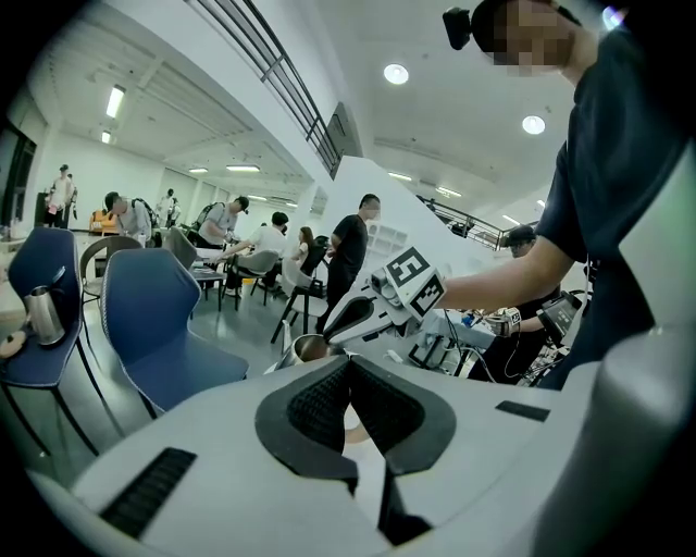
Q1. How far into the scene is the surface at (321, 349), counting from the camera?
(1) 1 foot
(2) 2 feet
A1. 1

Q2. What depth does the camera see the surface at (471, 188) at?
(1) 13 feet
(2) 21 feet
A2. 2

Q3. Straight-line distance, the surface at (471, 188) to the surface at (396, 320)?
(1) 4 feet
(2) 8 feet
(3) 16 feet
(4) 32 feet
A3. 4

